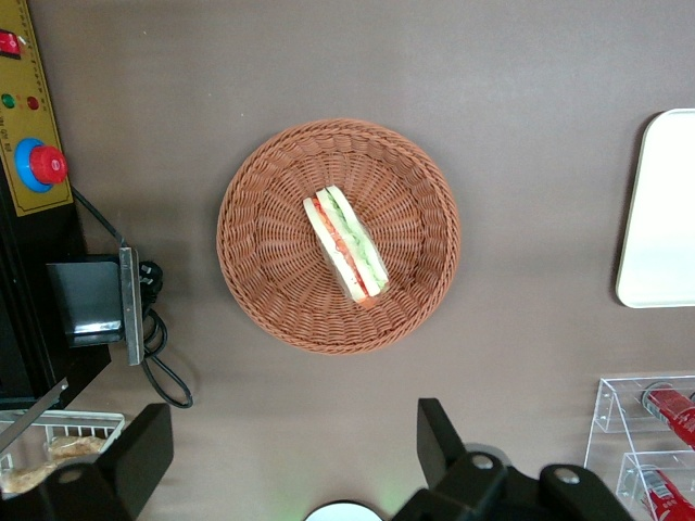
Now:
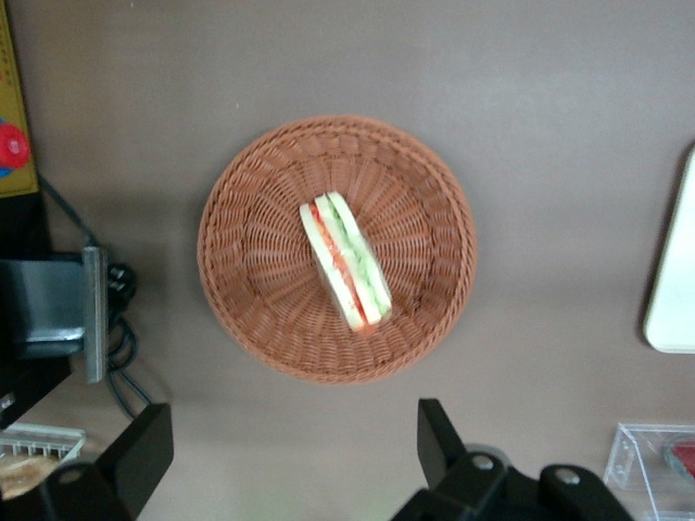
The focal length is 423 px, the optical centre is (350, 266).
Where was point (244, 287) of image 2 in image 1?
[259, 274]
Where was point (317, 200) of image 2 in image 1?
[318, 193]
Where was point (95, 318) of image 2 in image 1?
[133, 308]
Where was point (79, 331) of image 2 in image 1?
[118, 323]
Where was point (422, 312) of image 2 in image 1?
[417, 286]
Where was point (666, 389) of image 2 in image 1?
[639, 341]
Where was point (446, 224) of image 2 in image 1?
[433, 207]
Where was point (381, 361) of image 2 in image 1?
[383, 331]
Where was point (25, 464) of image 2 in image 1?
[77, 442]
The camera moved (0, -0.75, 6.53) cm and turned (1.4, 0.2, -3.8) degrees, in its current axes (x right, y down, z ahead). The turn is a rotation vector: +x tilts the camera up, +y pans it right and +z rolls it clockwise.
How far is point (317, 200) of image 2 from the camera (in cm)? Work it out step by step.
In image 1: (318, 193)
Lens distortion: small
Without the rotation = (318, 193) rotated by (-1.4, -0.2, 3.8) degrees = (321, 202)
Disparity in x = 321 − 317 = 4 px, too small to triangulate
Depth by eye ≈ 44.2 cm
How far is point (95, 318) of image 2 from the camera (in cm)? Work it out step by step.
In image 1: (133, 308)
Lens distortion: small
Without the rotation = (133, 308) rotated by (-1.4, -0.2, 3.8) degrees = (128, 304)
Disparity in x = 128 − 95 = 33 px
Pixels from centre = 128 − 350 = -222 px
Depth = (focal length × move right − pixels from centre × move ahead) / disparity = (423 × 0 − (-222) × 6.53) / 33 = (0 − (-1449.66)) / 33 = 1449.66 / 33 = 43.9 cm
